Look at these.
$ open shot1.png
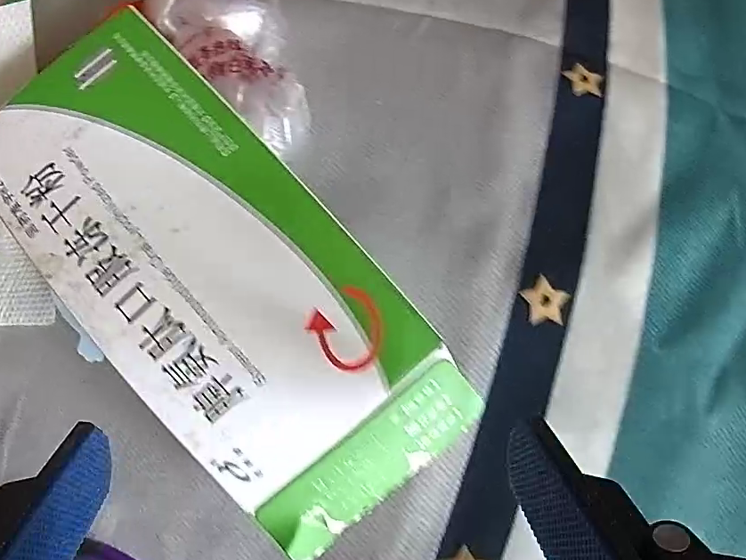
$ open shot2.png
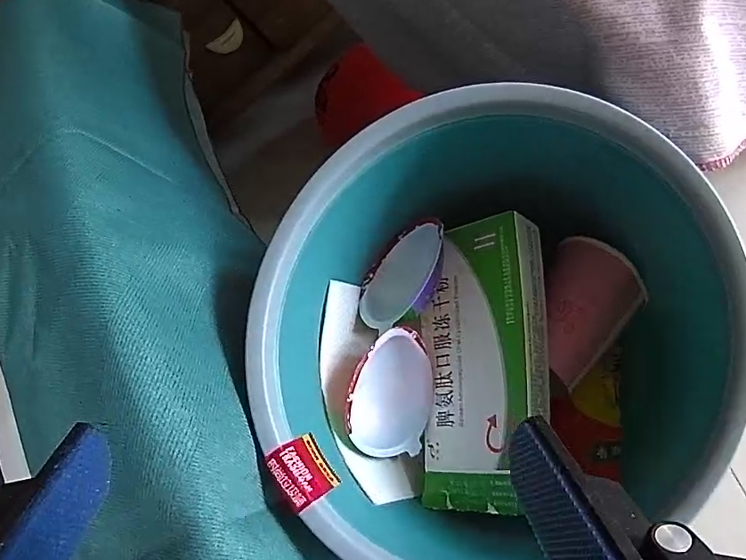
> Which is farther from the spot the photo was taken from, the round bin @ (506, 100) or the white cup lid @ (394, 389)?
The white cup lid.
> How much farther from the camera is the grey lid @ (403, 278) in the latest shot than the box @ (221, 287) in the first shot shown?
17 centimeters.
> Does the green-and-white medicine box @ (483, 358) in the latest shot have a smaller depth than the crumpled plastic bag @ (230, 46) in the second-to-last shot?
No.
